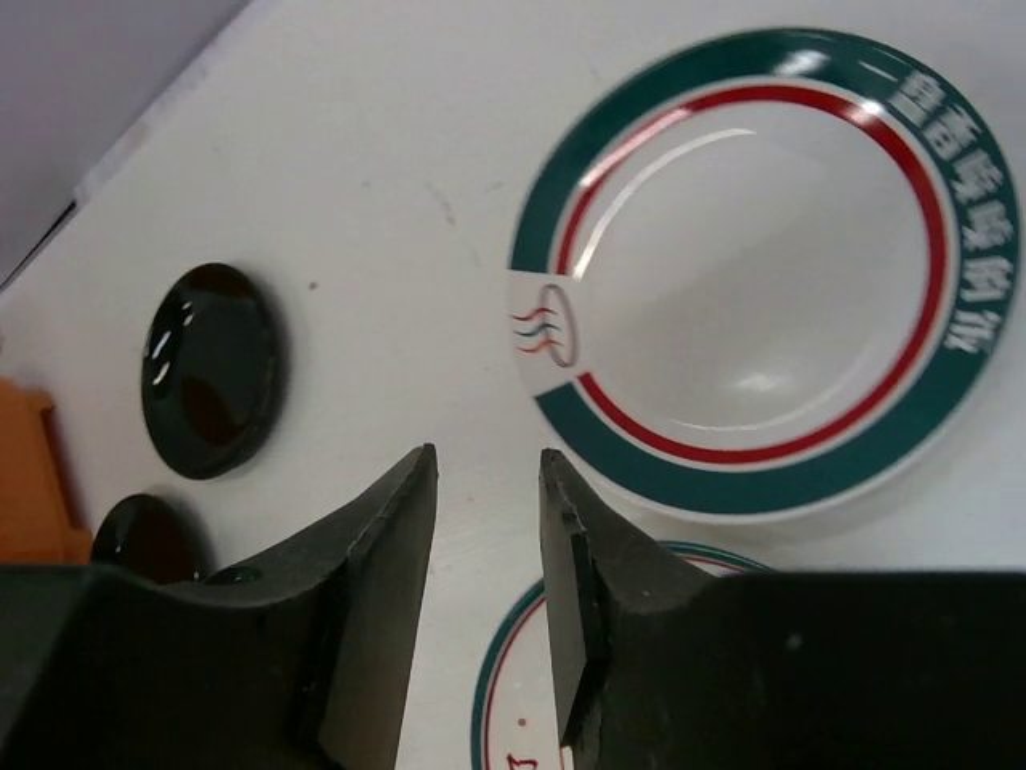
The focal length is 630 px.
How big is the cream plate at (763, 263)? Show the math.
Physical size ≈ 19.4 cm
Edges: (595, 469), (930, 69)
Apparent size = √((930 - 595)² + (469 - 69)²) = 522 px
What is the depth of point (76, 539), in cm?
51.1
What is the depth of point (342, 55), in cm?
40.9
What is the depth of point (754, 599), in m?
0.033
